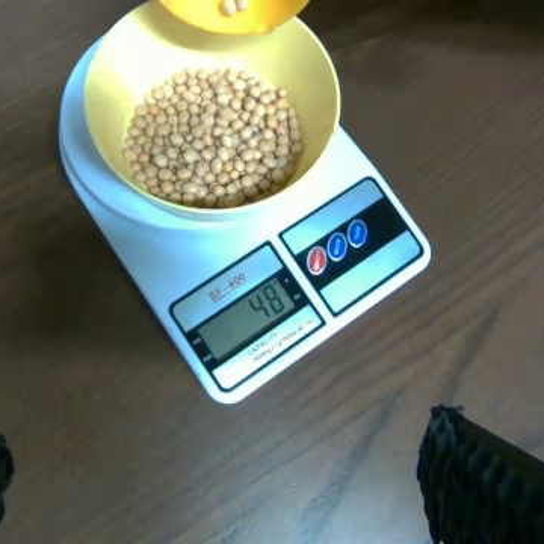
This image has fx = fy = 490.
Which direction and how far sideways to align the fingertips with the white scale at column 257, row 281, in centimetres? Right 2.3 cm
Is the bowl at column 153, row 46 less than 9 cm from where the fingers end? Return a boolean. False
What forward distance along the gripper's pointing direction separates the fingertips from the yellow scoop at column 222, row 24, in centimetres? 17.9 cm
Distance the end effector must still advance to draw even with the white scale, in centimetres? 16.9 cm
In the eye-in-hand camera, how far vertically is the yellow scoop at column 222, row 24 from the gripper's approach line, in centimetres? Up 7.6 cm
